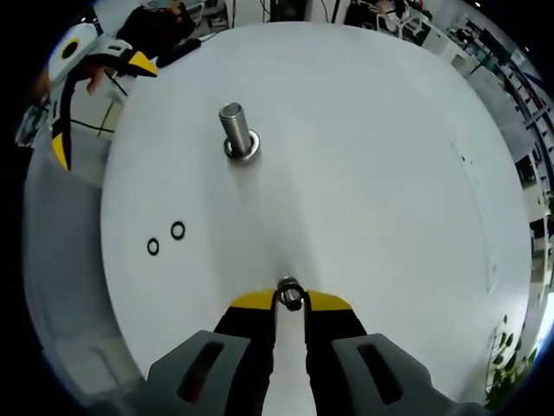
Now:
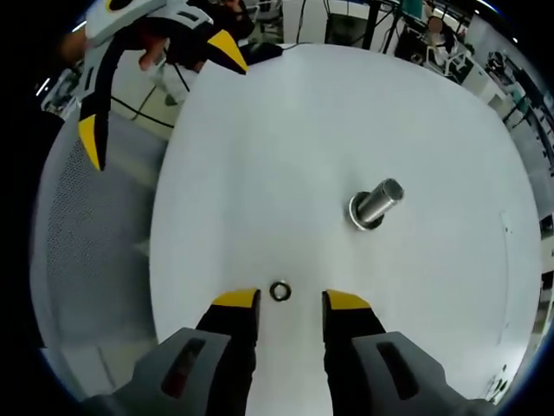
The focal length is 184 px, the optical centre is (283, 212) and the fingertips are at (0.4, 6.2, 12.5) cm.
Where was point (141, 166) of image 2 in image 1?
[91, 168]
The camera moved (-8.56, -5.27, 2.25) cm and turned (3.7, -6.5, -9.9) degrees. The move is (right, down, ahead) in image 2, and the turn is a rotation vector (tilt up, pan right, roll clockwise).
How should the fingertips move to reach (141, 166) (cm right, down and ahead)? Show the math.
Match in image 1: (91, 168)
Lens distortion: too large to triangulate
Depth by eye ≈ 18.1 cm
Right of the camera ≈ -18.4 cm
Down from the camera ≈ -5.9 cm
Offset = (right, down, depth) - fingertips = (-18.4, -5.9, 18.1) - (0.4, 6.2, 12.5) = (-18.8, -12.1, 5.6) cm
Between the fingers? no
